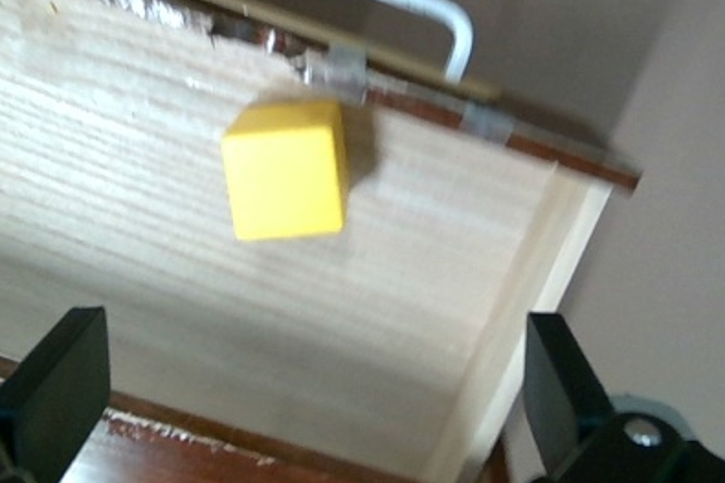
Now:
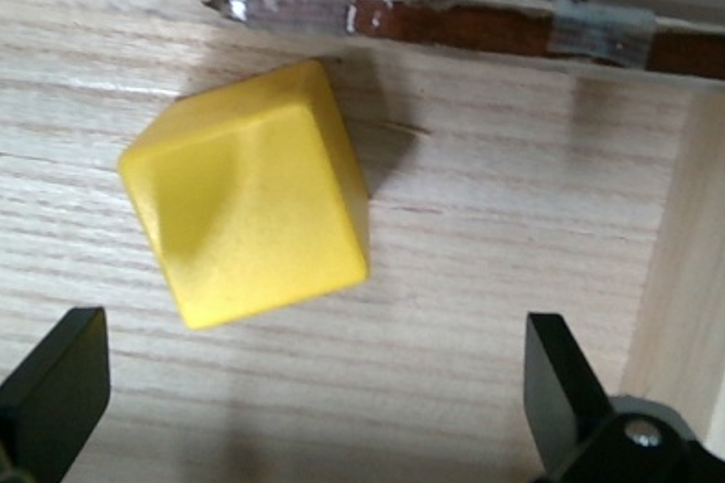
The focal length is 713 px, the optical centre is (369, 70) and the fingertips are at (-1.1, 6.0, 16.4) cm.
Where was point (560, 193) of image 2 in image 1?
[465, 210]
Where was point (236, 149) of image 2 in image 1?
[286, 146]
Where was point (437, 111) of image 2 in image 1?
[401, 146]
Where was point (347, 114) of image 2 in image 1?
[348, 138]
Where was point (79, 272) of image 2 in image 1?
[163, 196]
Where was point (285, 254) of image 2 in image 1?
[299, 211]
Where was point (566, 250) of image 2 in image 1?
[461, 245]
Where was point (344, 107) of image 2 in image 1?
[347, 133]
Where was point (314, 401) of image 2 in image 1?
[288, 308]
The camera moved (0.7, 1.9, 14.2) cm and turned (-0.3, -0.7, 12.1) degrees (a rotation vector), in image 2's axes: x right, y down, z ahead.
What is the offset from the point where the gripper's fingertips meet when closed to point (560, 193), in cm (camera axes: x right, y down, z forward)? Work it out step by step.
Same point in image 1: (465, 210)
Lens distortion: small
With the camera's turn undone = (465, 210) rotated by (0.3, 0.7, -12.1) degrees = (501, 182)
Disparity in x = 501 - 560 = -59 px
Pixels from centre = 501 - 369 = 132 px
Depth = (focal length × move right - pixels from centre × move ahead) / disparity = (713 × 0.7 - 132 × 14.2) / (-59) = (499.1 - 1874.4) / (-59) = -1375.3 / (-59) = 23.3 cm
Right of the camera = (x - centre x) × depth / focal length = (560 - 369) × 23.3 / 713 = 6.2 cm
Down from the camera = (y - centre y) × depth / focal length = (193 - 70) × 23.3 / 713 = 4.0 cm
From the fingertips = (right, down, depth) - fingertips = (6.2, 4.0, 23.3) - (-1.1, 6.0, 16.4) = (7.3, -2.0, 6.9) cm
Between the fingers? no
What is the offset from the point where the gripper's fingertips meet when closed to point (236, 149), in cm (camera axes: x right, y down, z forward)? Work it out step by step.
Same point in image 1: (286, 146)
Lens distortion: small
With the camera's turn undone = (286, 146) rotated by (0.3, 0.7, -12.1) degrees = (312, 157)
Disparity in x = 312 - 236 = 76 px
Pixels from centre = 312 - 369 = -57 px
Depth = (focal length × move right - pixels from centre × move ahead) / disparity = (713 × 0.7 - (-57) × 14.2) / 76 = (499.1 - (-809.4)) / 76 = 1308.5 / 76 = 17.2 cm
Right of the camera = (x - centre x) × depth / focal length = (236 - 369) × 17.2 / 713 = -3.2 cm
Down from the camera = (y - centre y) × depth / focal length = (149 - 70) × 17.2 / 713 = 1.9 cm
From the fingertips = (right, down, depth) - fingertips = (-3.2, 1.9, 17.2) - (-1.1, 6.0, 16.4) = (-2.1, -4.1, 0.8) cm
Between the fingers? no
